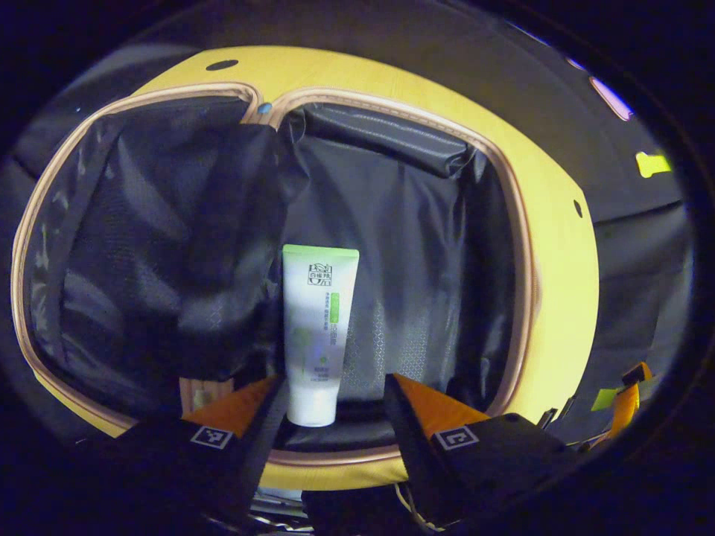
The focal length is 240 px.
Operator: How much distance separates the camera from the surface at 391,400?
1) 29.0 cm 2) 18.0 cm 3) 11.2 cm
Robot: 3) 11.2 cm
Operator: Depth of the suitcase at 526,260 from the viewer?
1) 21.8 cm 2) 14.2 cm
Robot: 1) 21.8 cm
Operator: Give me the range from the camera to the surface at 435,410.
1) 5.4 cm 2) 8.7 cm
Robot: 2) 8.7 cm
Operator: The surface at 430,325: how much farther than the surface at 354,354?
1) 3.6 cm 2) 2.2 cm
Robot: 1) 3.6 cm
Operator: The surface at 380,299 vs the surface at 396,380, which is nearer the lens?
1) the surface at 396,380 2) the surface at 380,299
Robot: 1) the surface at 396,380
